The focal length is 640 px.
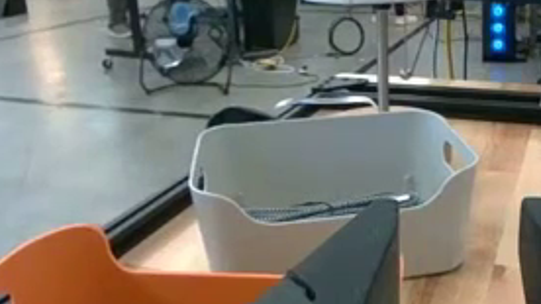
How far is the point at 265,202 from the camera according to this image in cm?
53.7

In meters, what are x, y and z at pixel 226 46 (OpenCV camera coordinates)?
(-0.235, -0.610, 3.731)

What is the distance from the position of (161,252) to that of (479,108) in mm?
385

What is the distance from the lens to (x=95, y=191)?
7.914ft

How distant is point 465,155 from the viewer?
1.398 ft

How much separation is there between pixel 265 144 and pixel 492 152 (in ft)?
0.78

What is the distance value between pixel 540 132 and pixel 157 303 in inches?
17.43

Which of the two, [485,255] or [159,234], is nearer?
[485,255]

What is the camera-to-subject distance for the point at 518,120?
680 millimetres

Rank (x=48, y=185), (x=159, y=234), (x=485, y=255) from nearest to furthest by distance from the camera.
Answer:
(x=485, y=255), (x=159, y=234), (x=48, y=185)

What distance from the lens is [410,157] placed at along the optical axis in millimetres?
526

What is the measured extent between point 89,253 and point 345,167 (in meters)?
0.22

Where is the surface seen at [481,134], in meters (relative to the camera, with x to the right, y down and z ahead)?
(0.221, -0.018, 0.641)

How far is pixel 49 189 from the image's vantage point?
97.60 inches

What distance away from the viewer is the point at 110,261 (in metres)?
0.39

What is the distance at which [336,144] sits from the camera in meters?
0.53

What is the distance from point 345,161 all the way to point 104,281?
22.1 centimetres

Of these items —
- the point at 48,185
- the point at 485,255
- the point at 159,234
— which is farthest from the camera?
the point at 48,185

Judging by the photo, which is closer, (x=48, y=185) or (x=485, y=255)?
(x=485, y=255)

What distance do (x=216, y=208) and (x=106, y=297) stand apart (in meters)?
0.08

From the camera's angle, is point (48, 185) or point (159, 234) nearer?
point (159, 234)

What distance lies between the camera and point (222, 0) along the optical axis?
12.803ft

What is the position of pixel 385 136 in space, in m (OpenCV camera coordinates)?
(0.097, -0.013, 0.527)
